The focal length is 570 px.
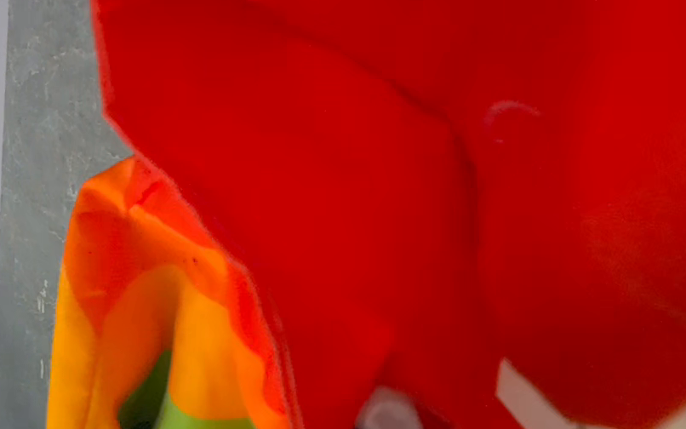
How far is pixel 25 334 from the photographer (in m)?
0.502

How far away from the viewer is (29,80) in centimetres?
45.4

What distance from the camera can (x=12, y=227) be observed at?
1.699 ft

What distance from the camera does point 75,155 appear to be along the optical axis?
0.378 metres

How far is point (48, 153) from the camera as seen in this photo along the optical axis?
0.424 meters

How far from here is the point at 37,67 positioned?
1.415 ft

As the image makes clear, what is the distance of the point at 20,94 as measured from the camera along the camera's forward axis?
479 mm

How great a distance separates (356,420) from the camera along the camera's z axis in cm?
8.9
